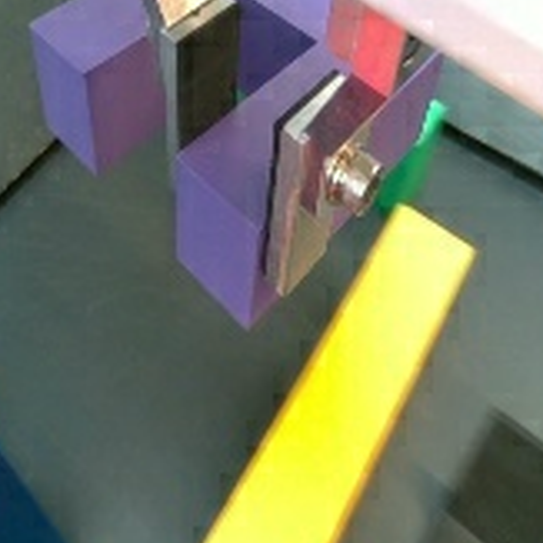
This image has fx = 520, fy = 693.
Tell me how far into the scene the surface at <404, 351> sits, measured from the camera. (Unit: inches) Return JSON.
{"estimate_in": 9.2}
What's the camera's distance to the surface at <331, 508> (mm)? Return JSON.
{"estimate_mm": 199}
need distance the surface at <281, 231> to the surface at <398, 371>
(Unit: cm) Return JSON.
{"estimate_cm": 11.3}
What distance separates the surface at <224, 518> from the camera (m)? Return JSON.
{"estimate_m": 0.194}
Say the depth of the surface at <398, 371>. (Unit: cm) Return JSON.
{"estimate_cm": 22.8}
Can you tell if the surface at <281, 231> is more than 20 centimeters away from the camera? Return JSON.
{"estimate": false}
